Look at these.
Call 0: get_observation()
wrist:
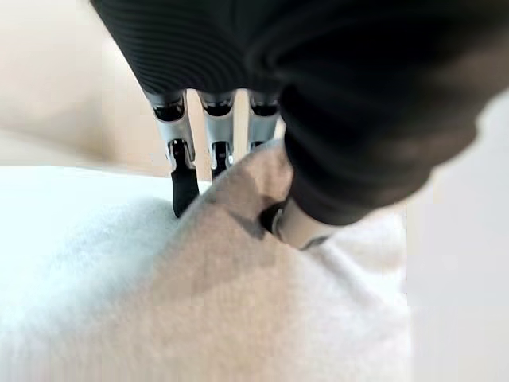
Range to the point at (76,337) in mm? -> 112 mm
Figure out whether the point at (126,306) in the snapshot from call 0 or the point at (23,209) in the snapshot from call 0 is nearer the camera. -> the point at (126,306) in the snapshot from call 0
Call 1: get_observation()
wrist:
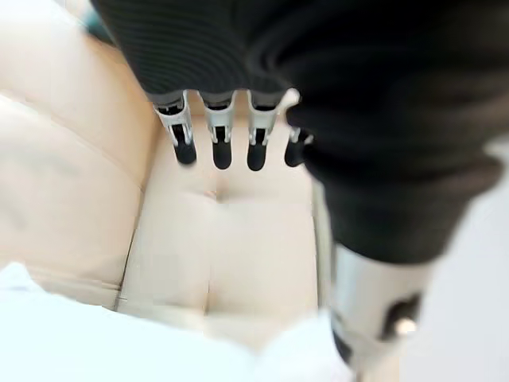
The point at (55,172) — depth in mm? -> 333 mm
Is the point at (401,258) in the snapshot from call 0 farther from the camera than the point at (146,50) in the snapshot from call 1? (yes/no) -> yes
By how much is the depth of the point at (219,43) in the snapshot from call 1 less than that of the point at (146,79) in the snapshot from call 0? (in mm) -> 29 mm
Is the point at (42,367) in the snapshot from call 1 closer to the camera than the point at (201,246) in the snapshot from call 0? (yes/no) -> no
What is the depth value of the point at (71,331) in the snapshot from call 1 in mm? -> 207 mm
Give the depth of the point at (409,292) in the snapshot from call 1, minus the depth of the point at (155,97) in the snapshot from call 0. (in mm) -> -33 mm
